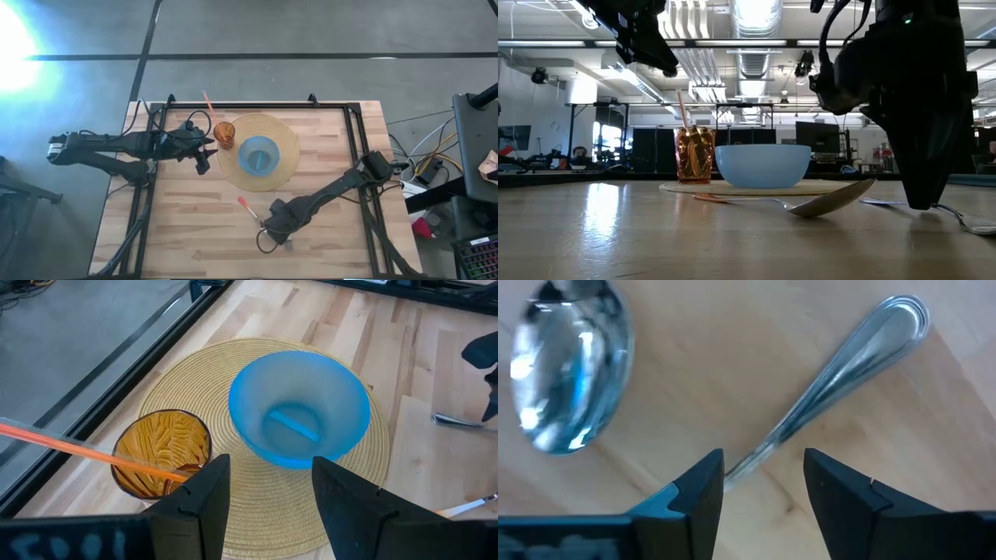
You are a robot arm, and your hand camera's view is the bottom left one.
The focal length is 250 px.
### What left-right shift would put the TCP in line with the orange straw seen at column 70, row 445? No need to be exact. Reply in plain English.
Compared with the fingertips, the orange straw seen at column 70, row 445 sits off to the side by 15 centimetres to the left.

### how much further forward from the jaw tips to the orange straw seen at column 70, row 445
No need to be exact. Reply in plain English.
In the pointing direction, the distance still to close between the jaws and the orange straw seen at column 70, row 445 is 8 centimetres.

